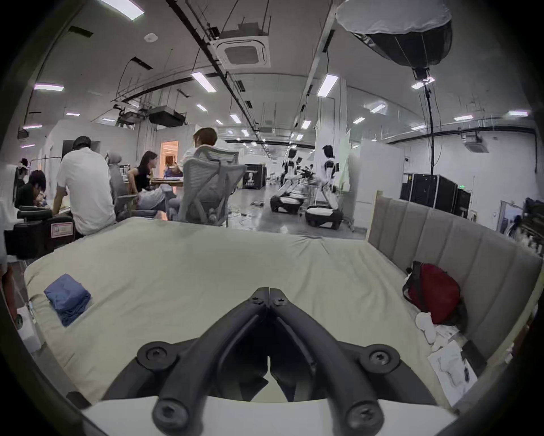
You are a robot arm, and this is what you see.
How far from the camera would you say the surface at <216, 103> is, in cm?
roughly 596.2 centimetres
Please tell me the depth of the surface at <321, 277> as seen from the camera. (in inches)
roughly 24.6 inches
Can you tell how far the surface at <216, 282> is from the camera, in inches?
roughly 21.2 inches
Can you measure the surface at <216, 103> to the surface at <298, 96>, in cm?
roughly 375.0 centimetres
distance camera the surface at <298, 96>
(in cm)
roughly 566.0 centimetres
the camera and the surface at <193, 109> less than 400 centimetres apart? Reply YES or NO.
NO
